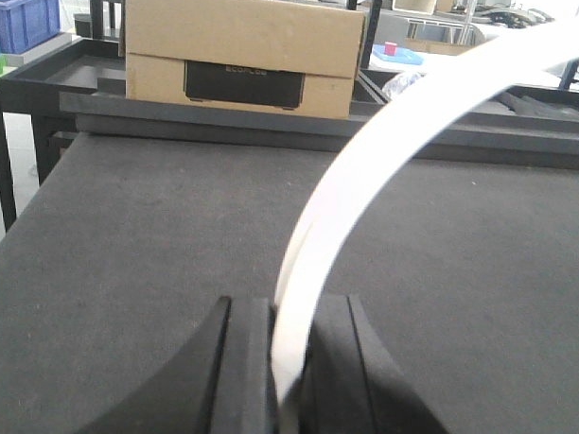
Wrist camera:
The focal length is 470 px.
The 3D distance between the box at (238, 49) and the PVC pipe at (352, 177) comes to 33.8 inches.
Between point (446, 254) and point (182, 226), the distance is 15.6 inches.
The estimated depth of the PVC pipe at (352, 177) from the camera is 3.6 inches.
